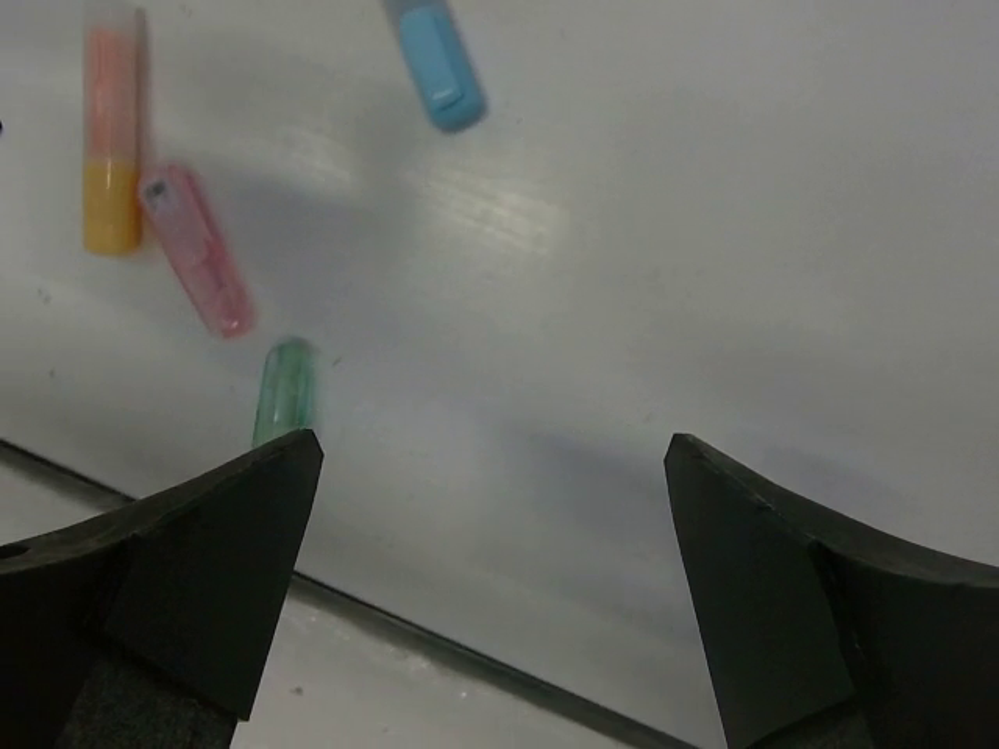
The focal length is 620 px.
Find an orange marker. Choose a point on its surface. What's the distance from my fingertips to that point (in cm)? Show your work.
Where the fingertips would meet: pixel (488, 449), depth ≈ 14.9 cm
Orange marker: pixel (113, 225), depth ≈ 28.3 cm
Ahead = object depth - fingertip depth = 28.3 - 14.9 = 13.4 cm
Right of the fingertips ≈ -18.1 cm
Down from the fingertips ≈ -8.7 cm
Total distance = sqrt(ahead^2 + right^2 + down^2) = sqrt(13.4^2 + (-18.1)^2 + (-8.7)^2) = 24.1 cm
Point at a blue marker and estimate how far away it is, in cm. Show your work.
Pixel: (434, 53)
Opposite edges: (409, 70), (464, 48)
Apparent span = sqrt((464 - 409)^2 + (70 - 48)^2) = 59 px
Real span ≈ 2.5 cm
Distance from the camera = focal length * real span / apparent span = 620 * 2.5 / 59 = 26.3 cm
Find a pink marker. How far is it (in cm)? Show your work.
Pixel: (172, 198)
Opposite edges: (157, 168), (235, 336)
Apparent span = sqrt((235 - 157)^2 + (336 - 168)^2) = 185 px
Real span ≈ 8.4 cm
Distance from the camera = focal length * real span / apparent span = 620 * 8.4 / 185 = 28.2 cm
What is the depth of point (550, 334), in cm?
26.9
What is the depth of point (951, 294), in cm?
24.0
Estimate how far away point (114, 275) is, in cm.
30.3
